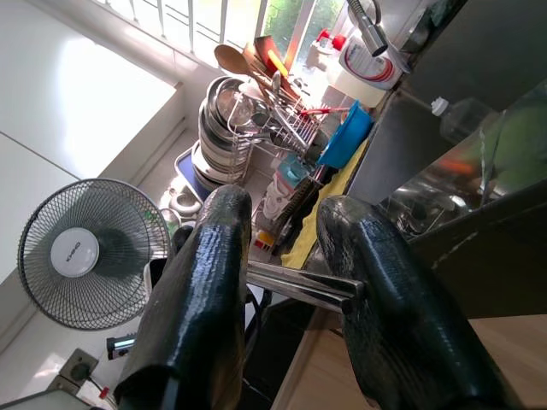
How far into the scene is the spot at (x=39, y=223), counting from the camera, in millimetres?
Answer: 659 millimetres
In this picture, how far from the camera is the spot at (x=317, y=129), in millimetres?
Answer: 895 millimetres
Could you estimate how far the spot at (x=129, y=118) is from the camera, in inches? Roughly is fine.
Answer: 35 inches
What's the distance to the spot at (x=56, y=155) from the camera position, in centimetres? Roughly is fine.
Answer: 84 centimetres
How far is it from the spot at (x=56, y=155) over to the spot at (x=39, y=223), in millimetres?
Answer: 252 millimetres
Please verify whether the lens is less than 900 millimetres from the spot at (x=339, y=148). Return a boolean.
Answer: true
